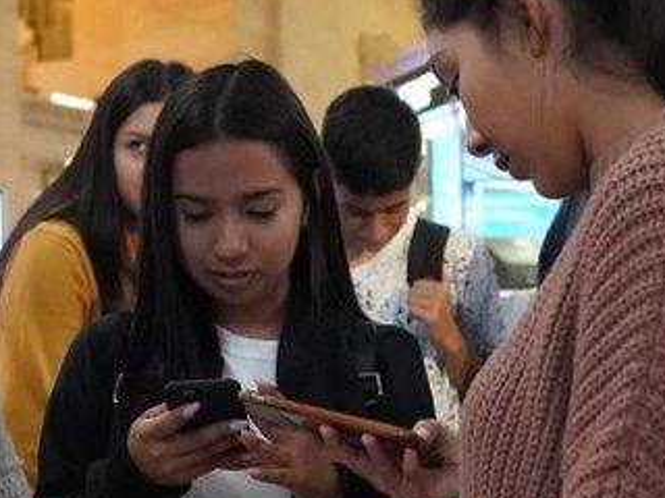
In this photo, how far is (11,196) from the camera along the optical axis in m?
16.3

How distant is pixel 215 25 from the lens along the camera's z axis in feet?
65.1

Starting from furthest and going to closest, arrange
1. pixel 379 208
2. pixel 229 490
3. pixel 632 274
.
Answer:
pixel 379 208 → pixel 229 490 → pixel 632 274

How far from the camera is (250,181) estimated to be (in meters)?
2.29

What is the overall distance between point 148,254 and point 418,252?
172 cm

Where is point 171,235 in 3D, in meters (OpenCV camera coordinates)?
(-0.23, -0.02, 2.31)

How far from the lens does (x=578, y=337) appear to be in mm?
1173

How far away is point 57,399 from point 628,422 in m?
1.37

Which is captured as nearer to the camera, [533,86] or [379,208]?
[533,86]

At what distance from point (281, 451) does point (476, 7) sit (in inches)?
29.1

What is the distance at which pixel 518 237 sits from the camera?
20.8ft

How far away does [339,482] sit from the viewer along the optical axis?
2068 millimetres

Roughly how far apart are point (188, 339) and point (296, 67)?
1858 centimetres

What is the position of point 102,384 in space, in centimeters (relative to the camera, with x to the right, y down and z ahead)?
(-33, 19, 230)

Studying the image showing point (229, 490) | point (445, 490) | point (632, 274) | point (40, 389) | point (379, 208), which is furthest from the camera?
point (379, 208)

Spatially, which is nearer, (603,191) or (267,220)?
(603,191)

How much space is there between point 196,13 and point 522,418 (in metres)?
19.1

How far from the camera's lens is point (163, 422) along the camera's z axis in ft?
6.20

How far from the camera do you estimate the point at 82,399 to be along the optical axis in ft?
7.55

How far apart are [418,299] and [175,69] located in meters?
0.84

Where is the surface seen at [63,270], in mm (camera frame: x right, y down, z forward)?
(-510, 41, 3082)

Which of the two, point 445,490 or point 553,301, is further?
point 445,490

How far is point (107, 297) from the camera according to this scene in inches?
124
